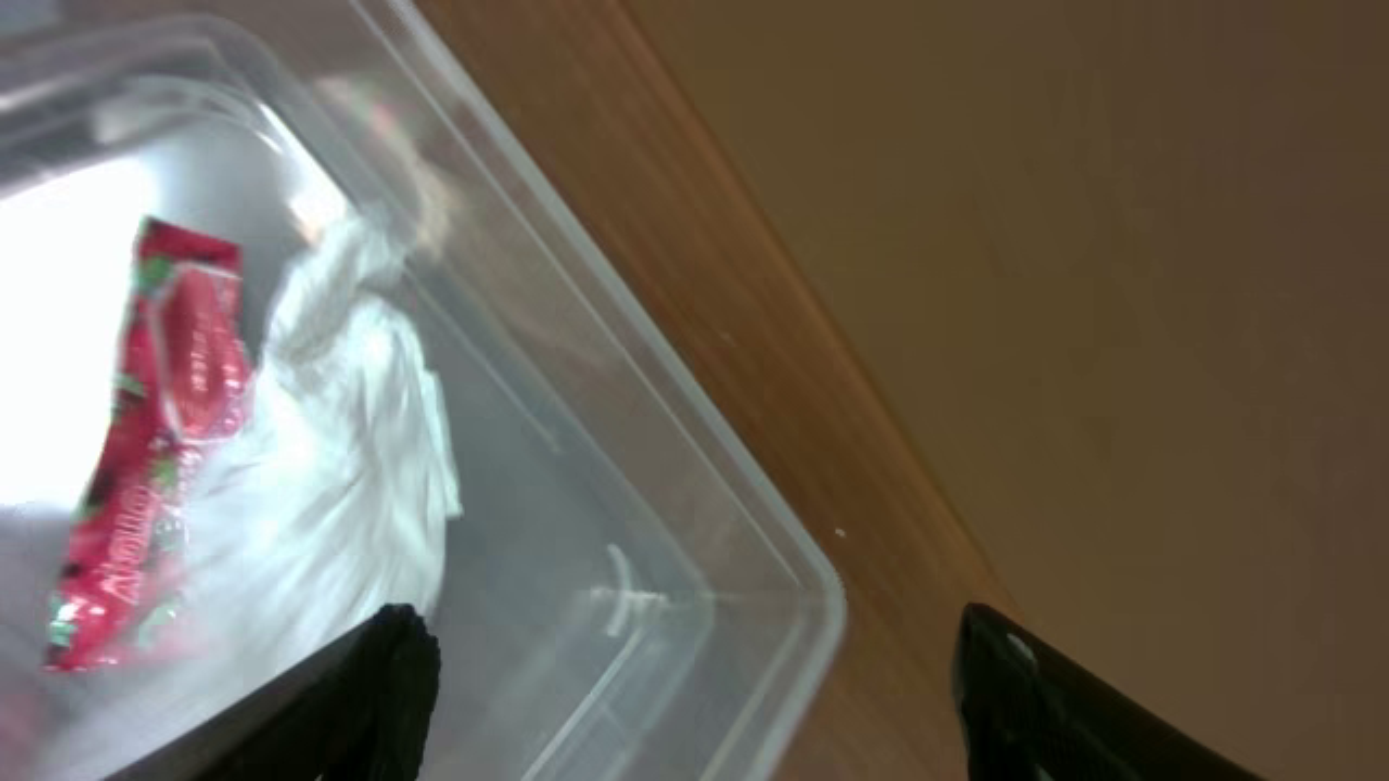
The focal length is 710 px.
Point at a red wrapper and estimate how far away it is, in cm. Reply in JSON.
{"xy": [181, 380], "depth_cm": 21.5}
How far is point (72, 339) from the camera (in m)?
0.22
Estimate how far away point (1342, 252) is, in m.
0.25
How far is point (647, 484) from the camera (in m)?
0.30
